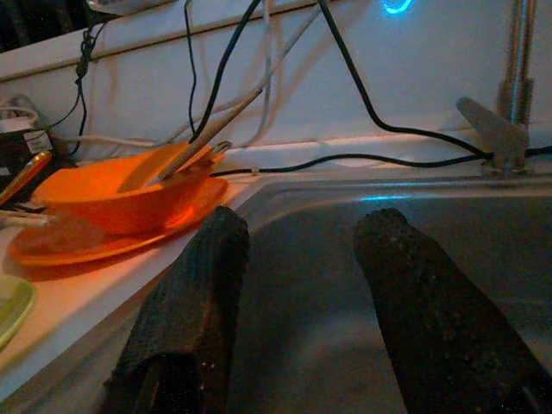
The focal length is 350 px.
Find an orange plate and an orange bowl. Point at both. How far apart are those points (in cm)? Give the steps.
Orange plate: at (26, 249), depth ≈ 30.4 cm
Orange bowl: at (116, 206), depth ≈ 27.7 cm
Gap across the image ≈ 9.9 cm
Depth gap = 30.4 - 27.7 = 2.7 cm
Total distance = √(gap across the image² + depth gap²) = √(9.9² + 2.7²) = 10.3 cm
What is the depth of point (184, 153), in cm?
26.1
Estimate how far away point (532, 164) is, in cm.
34.0
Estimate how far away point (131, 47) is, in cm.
48.4
